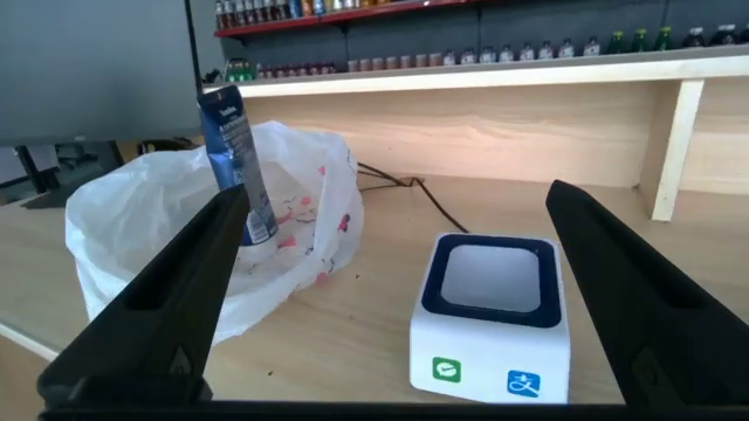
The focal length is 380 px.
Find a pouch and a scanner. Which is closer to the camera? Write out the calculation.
Pouch: pixel (234, 147), depth ≈ 40.3 cm
Scanner: pixel (492, 310), depth ≈ 24.3 cm
Compare the depths: 24.3 < 40.3
Closer: scanner
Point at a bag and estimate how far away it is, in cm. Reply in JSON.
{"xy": [153, 222], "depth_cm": 41.1}
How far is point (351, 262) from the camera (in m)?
0.438
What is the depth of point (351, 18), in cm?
193.7
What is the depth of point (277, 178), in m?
0.523
